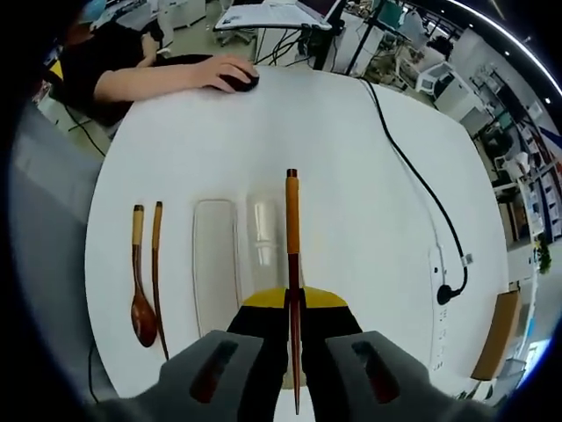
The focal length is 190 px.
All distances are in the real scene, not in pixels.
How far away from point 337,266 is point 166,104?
1.361 ft

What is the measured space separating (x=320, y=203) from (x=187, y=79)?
349 millimetres

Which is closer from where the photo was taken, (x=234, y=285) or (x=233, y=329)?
(x=233, y=329)

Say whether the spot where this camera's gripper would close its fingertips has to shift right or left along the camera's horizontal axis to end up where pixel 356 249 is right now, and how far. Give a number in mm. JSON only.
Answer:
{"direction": "right", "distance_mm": 74}

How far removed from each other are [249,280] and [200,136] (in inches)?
8.62

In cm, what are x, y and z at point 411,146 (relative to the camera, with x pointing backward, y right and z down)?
(-33.0, 26.4, -12.9)

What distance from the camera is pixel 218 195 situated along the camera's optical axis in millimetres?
222

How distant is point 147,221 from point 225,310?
0.152 metres

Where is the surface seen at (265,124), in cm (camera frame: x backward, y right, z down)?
(-27.7, -4.0, -12.9)

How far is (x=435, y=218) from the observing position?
0.894ft

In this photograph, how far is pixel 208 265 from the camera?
0.190m

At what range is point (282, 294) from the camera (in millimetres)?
96

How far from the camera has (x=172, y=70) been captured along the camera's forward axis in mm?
247

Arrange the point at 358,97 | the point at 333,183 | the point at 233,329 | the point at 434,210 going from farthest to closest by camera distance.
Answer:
the point at 358,97
the point at 434,210
the point at 333,183
the point at 233,329

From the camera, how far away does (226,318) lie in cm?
17.1

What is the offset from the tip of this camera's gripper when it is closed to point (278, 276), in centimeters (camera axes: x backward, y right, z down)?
(-6.9, -2.4, 2.4)

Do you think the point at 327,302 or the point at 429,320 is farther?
the point at 429,320

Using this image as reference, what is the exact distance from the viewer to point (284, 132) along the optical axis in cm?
27.6

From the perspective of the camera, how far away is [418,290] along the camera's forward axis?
0.218m

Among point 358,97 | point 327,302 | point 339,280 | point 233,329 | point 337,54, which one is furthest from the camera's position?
point 337,54

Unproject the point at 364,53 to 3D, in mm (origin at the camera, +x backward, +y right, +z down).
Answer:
(-1199, 696, -1424)

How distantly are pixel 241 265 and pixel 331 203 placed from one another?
0.458ft

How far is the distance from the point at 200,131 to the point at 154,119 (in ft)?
0.391

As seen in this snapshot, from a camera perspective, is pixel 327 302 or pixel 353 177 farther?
pixel 353 177

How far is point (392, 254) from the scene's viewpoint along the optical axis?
9.16 inches

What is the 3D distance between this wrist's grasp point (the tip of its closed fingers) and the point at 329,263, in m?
0.096

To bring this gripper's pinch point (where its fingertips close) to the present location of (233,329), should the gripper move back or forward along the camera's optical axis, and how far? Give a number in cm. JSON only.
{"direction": "back", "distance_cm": 6.1}
